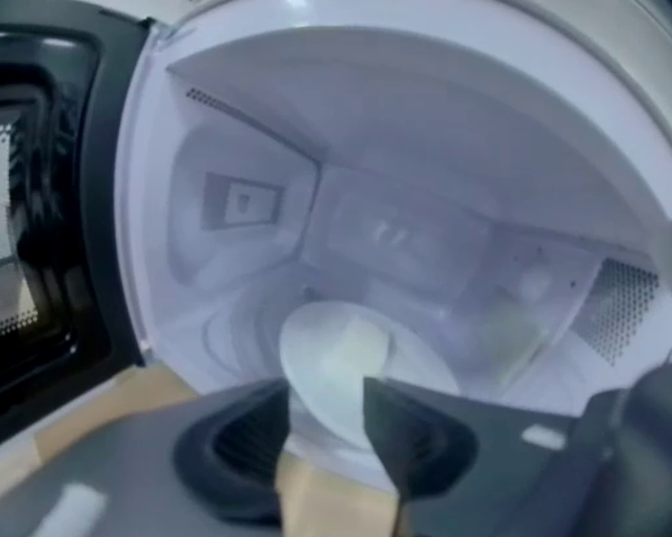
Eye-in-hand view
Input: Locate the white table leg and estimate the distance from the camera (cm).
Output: I don't see a white table leg.
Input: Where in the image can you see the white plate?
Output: [341, 373]
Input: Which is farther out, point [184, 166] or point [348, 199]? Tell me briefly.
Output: Point [348, 199], by depth.
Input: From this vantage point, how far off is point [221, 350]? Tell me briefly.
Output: That's 11.7cm.
